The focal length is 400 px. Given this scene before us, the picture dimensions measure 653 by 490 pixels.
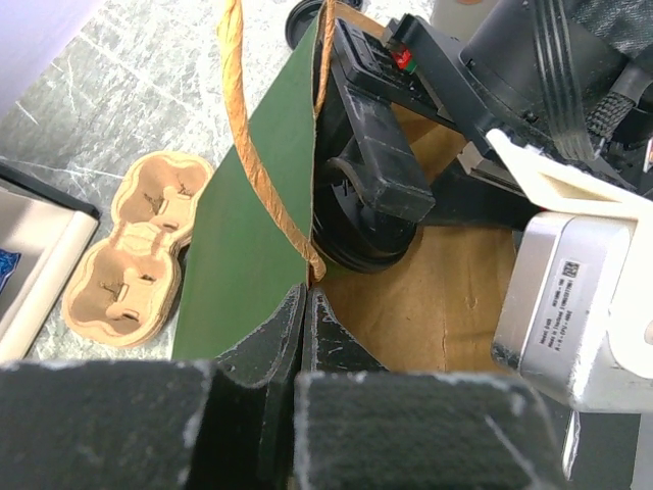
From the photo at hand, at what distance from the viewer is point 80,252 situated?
46.9cm

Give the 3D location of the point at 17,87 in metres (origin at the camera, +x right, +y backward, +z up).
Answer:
(-0.459, -0.590, 0.239)

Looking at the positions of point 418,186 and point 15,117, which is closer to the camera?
point 418,186

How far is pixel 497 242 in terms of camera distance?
0.221 m

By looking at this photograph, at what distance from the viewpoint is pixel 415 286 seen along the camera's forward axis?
0.260 m

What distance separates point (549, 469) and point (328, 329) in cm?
7.2

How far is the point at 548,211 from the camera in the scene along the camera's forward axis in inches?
3.81

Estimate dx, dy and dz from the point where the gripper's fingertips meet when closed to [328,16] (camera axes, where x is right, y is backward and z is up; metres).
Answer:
(0.007, -0.003, 0.106)

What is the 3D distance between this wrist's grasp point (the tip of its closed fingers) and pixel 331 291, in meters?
0.168

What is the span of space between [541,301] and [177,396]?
84 mm

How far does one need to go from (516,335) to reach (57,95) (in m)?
0.699

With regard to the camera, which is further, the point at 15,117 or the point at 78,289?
the point at 15,117

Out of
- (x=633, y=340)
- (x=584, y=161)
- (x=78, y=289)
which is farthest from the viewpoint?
(x=78, y=289)

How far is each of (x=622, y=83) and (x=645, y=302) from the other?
2.89 inches

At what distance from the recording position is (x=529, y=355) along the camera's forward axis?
0.091 meters

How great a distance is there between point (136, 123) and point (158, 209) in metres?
0.167

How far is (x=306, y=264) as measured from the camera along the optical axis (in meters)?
0.149

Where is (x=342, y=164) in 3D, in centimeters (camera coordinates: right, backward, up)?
(0.5, -12.8, 2.6)

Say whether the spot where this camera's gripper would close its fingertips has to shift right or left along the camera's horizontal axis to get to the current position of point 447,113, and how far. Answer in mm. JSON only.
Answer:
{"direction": "right", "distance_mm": 50}

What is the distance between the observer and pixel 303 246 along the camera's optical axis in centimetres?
14.7

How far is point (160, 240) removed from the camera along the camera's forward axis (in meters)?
0.406

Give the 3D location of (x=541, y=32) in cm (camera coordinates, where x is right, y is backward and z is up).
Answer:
(6.4, -11.6, 6.3)

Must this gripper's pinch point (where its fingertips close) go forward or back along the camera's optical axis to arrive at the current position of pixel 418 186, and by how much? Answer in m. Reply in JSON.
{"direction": "back", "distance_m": 0.035}

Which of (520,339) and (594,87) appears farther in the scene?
(594,87)

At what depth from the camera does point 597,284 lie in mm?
81

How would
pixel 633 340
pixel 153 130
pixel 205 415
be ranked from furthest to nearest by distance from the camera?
pixel 153 130 > pixel 633 340 > pixel 205 415

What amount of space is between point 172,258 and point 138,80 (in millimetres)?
337
